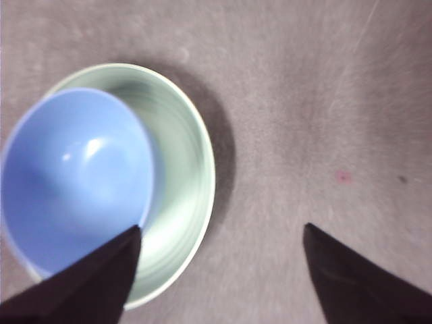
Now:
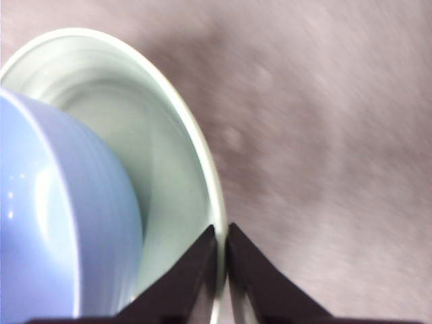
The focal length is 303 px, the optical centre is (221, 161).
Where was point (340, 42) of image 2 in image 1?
[233, 24]
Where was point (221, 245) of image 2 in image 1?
moved
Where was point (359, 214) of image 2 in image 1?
[259, 135]
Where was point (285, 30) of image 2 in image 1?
[196, 20]
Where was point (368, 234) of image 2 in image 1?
[266, 146]
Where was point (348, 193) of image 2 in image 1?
[251, 122]
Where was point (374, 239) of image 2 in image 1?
[270, 149]
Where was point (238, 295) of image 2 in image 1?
on the gripper
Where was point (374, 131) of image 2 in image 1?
[261, 79]
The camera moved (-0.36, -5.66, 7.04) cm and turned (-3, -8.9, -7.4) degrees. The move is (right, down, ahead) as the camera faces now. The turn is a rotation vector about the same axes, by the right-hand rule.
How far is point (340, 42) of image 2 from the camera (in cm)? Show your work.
In image 1: (233, 24)
Lens distortion: small
With the camera's turn undone = (233, 24) rotated by (3, 8.9, 7.4) degrees = (301, 7)
Shift in x = 301 - 340 = -39 px
Pixels from centre = 301 - 221 = 80 px
Depth = (focal length * move right - pixels from centre * move ahead) / shift = (303 * (-0.36) - 80 * 7.04) / (-39) = (-109.08 - 563.2) / (-39) = -672.28 / (-39) = 17.2 cm
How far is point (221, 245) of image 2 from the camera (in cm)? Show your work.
In image 1: it moved, so can't triangulate
Estimated depth: about 10.9 cm
